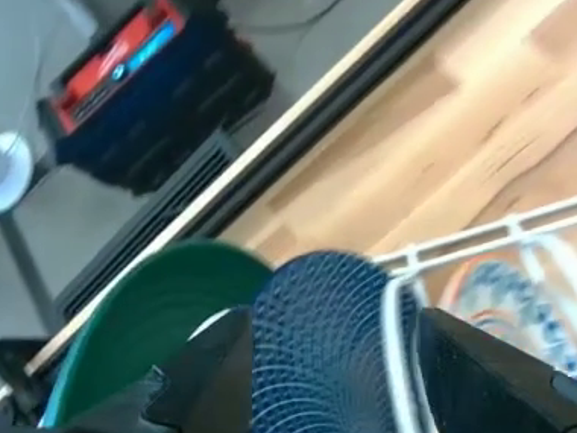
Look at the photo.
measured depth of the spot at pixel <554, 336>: 11.3 in
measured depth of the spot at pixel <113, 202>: 60.3 in
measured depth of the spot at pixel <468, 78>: 14.5 in
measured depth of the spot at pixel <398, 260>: 14.1 in
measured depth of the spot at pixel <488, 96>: 14.2 in
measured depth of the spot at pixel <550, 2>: 14.1 in
